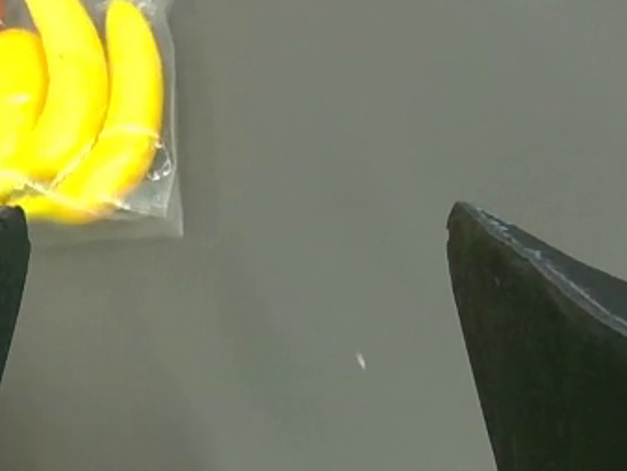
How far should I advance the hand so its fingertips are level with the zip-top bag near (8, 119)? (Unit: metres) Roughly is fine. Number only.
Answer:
0.20
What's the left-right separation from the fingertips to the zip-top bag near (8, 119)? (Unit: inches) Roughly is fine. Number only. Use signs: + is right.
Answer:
-5
